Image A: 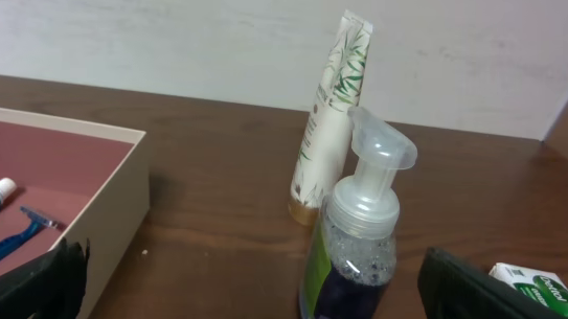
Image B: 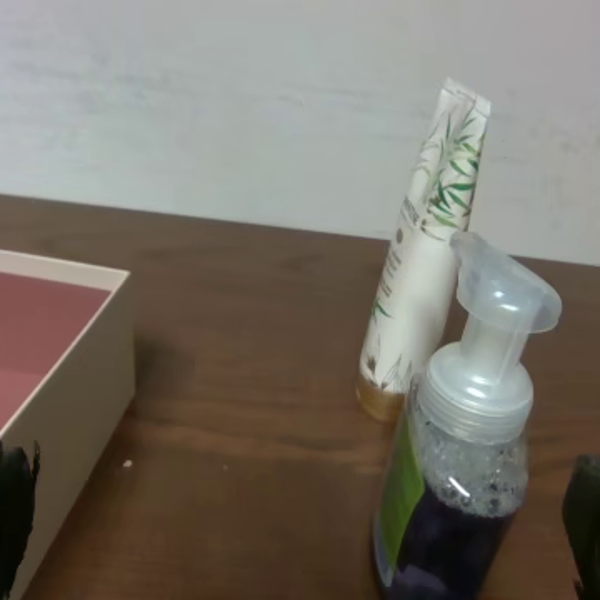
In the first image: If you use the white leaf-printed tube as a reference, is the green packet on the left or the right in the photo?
right
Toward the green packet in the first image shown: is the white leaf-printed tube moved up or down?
down
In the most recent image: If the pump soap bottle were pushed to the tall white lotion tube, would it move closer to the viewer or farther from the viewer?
farther
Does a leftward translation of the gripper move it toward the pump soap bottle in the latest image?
no
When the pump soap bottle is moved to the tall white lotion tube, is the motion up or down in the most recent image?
up
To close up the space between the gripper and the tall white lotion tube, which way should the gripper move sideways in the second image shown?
right
